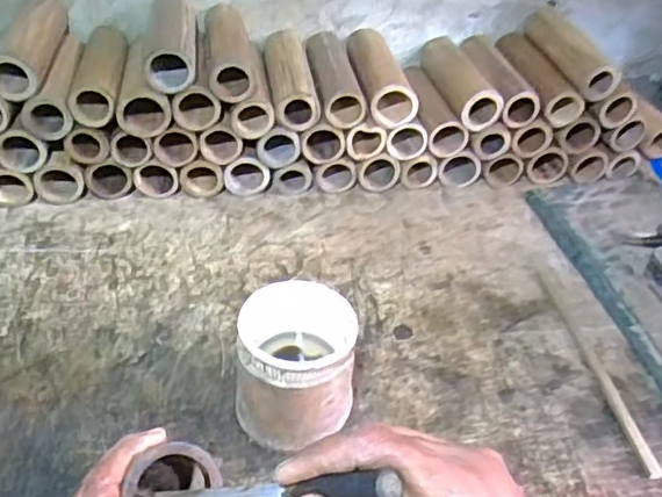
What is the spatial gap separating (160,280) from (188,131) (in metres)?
0.187

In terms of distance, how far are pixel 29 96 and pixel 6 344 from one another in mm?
275

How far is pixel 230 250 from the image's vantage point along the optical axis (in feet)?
2.579

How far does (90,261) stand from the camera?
2.493ft

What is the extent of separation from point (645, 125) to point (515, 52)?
0.203 meters

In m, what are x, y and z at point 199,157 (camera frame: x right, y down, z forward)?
(-0.164, -0.113, 0.827)

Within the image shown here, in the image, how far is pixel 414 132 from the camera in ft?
2.818

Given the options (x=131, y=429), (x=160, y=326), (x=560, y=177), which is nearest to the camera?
(x=131, y=429)

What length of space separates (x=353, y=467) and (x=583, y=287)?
0.588m

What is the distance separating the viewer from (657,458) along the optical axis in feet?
1.935

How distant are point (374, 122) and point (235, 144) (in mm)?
175

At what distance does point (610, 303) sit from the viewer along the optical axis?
2.448 feet

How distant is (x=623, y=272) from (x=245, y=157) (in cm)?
47.6

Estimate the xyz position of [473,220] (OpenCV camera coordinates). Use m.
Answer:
(0.184, -0.037, 0.861)

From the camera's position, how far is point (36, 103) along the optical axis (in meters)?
0.746

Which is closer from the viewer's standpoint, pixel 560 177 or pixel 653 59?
pixel 560 177

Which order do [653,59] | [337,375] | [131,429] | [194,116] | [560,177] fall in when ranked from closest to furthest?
[337,375]
[131,429]
[194,116]
[560,177]
[653,59]

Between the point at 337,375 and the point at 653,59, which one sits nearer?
the point at 337,375

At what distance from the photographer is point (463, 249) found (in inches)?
31.89

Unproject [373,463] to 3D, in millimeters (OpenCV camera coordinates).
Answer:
(16, 82, 251)

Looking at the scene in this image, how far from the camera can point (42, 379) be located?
0.637m

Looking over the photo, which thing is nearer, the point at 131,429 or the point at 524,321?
the point at 131,429

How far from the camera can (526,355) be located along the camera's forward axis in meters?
0.686
